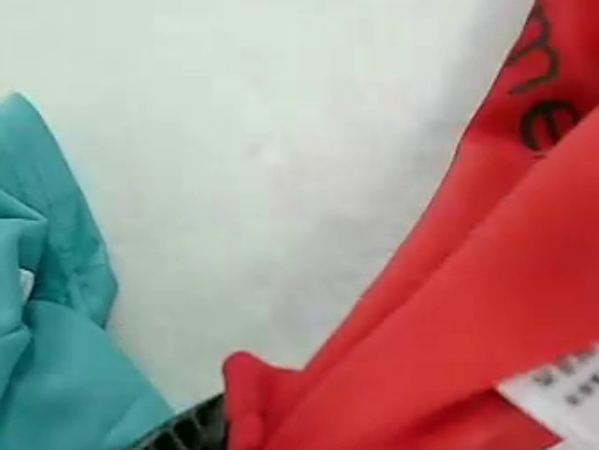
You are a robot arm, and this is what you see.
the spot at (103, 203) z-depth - 0.278 meters.
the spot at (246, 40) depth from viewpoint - 0.267 meters.
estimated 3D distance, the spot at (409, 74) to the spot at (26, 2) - 0.161 meters.
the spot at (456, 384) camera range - 0.110 meters.
